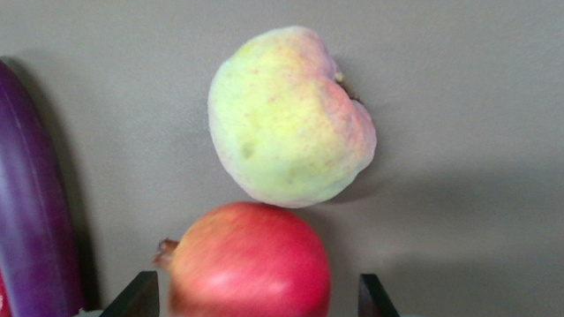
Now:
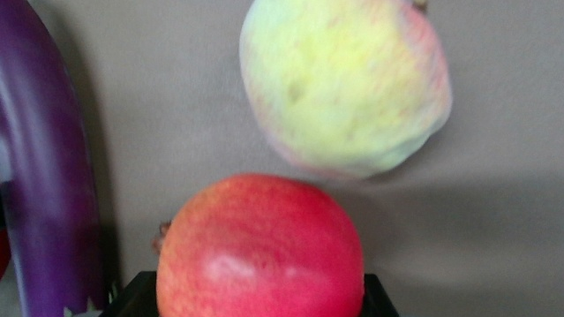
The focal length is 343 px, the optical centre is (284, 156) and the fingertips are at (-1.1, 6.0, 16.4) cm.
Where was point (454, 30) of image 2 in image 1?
[388, 75]
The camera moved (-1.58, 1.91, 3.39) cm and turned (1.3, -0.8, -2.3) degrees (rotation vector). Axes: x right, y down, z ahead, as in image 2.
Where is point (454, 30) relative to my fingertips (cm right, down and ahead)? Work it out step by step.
In image 1: (388, 75)
Lens distortion: small
Corrected for the turn = (388, 75) rotated by (-1.3, 0.8, 2.3) degrees = (396, 87)
Disparity in x = 396 - 454 = -58 px
Pixels from centre = 396 - 284 = 112 px
Depth = (focal length × move right - pixels from centre × move ahead) / disparity = (343 × (-1.58) - 112 × 3.39) / (-58) = (-541.94 - 379.68) / (-58) = -921.62 / (-58) = 15.9 cm
Right of the camera = (x - centre x) × depth / focal length = (454 - 284) × 15.9 / 343 = 7.9 cm
Down from the camera = (y - centre y) × depth / focal length = (30 - 156) × 15.9 / 343 = -5.8 cm
From the fingertips = (right, down, depth) - fingertips = (7.9, -5.8, 15.9) - (-1.1, 6.0, 16.4) = (9.0, -11.8, -0.5) cm
Between the fingers? no
